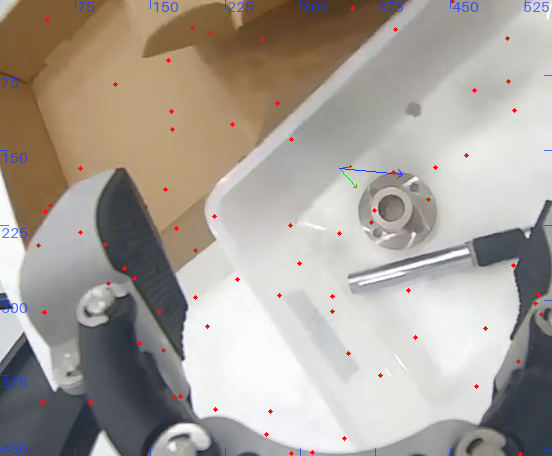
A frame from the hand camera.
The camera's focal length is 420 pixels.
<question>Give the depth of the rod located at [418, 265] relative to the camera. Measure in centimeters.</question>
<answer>28.6 cm</answer>
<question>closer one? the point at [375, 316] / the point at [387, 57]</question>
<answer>the point at [387, 57]</answer>
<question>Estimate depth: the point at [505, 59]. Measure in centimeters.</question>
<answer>27.1 cm</answer>
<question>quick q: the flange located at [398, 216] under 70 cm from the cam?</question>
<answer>yes</answer>
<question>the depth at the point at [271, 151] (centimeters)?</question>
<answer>26.2 cm</answer>
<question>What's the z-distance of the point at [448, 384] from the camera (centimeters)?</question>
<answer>28.0 cm</answer>
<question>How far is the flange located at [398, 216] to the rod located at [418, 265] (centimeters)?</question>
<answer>3.7 cm</answer>
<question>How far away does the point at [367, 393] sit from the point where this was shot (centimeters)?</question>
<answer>26.8 cm</answer>
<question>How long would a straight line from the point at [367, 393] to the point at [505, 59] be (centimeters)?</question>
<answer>24.7 cm</answer>
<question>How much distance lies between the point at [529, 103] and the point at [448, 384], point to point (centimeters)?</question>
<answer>20.0 cm</answer>
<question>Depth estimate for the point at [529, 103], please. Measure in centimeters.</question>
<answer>26.4 cm</answer>
